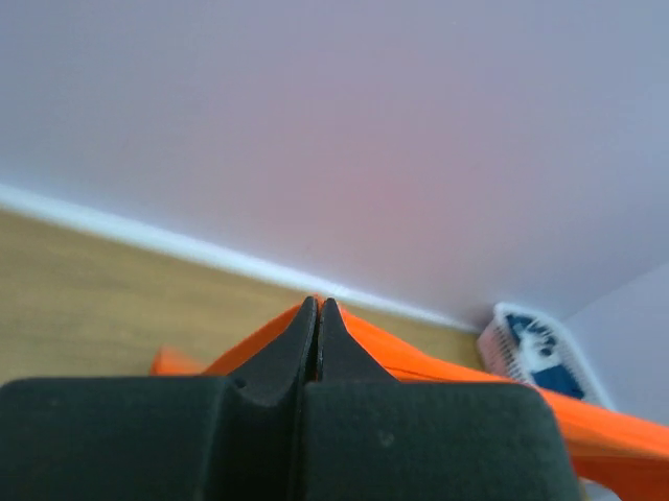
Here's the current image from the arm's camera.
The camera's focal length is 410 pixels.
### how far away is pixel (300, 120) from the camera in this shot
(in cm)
51.3 centimeters

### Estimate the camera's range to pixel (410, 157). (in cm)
57.3 centimeters

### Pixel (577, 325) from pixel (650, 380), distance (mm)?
180 millimeters

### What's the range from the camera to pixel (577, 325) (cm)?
95.2 centimeters

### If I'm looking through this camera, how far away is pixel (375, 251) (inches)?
28.1 inches

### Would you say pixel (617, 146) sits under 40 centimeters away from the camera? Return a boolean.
False

